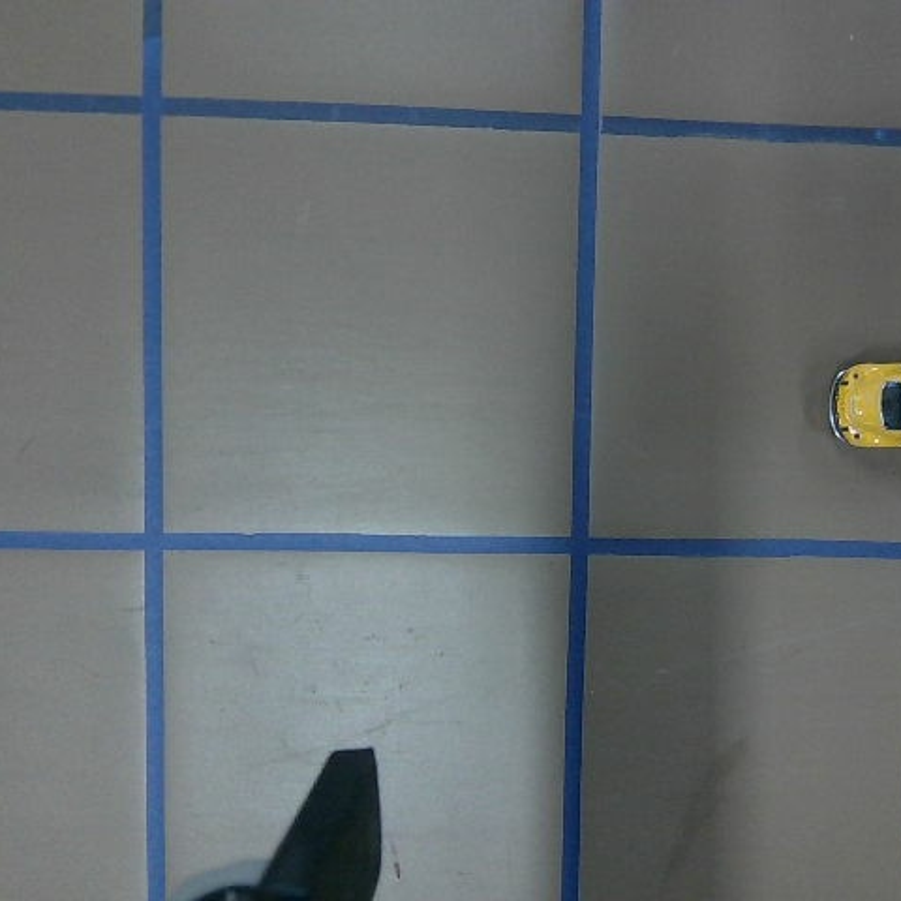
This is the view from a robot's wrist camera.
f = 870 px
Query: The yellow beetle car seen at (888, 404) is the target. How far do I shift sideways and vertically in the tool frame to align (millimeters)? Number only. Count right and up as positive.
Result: (+160, +48)
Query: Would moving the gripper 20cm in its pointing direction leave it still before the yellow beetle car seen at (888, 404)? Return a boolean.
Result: True
